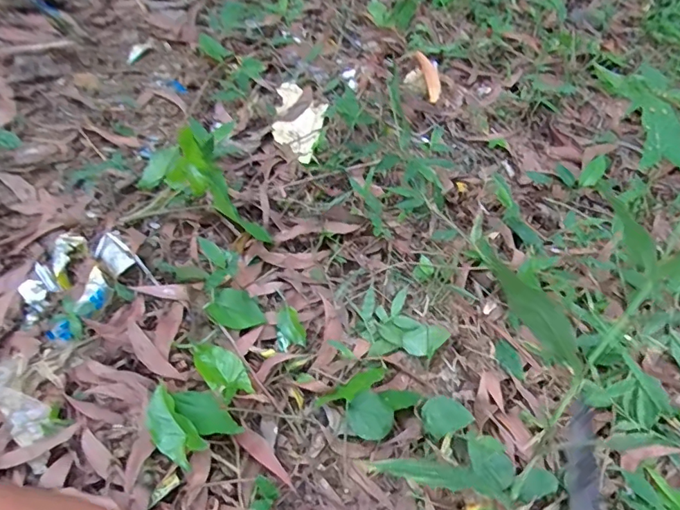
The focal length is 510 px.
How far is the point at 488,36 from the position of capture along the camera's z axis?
1.15 m

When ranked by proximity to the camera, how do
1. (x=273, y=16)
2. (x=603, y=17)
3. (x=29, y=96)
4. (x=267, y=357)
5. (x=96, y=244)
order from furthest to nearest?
(x=603, y=17)
(x=273, y=16)
(x=29, y=96)
(x=96, y=244)
(x=267, y=357)

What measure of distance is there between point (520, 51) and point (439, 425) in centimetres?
92.6

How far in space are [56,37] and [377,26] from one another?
0.71 metres

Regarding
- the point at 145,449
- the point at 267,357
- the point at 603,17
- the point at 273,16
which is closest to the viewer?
the point at 145,449

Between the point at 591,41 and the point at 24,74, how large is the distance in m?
1.30

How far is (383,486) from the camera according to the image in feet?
2.00

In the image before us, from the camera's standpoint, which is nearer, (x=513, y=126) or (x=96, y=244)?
(x=96, y=244)

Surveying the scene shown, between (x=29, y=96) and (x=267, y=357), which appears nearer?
(x=267, y=357)

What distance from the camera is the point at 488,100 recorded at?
1095 mm

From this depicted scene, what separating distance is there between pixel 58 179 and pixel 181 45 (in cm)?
44.3

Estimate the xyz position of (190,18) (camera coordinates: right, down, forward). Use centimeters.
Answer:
(-33.5, -53.0, 113.7)

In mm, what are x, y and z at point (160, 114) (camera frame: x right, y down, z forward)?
(-346, -272, 991)

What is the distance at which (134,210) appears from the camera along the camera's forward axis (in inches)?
31.95

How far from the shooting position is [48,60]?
109.2cm

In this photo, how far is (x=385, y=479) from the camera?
0.61 meters

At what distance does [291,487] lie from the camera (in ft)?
1.93

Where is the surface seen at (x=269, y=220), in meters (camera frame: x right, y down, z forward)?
(-0.113, -0.056, 0.823)

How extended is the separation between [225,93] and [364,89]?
0.28m

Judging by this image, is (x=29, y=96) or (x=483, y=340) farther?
(x=29, y=96)

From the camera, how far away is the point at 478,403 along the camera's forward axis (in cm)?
68.8

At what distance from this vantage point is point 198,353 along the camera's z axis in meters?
0.66

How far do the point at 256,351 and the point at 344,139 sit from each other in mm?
485
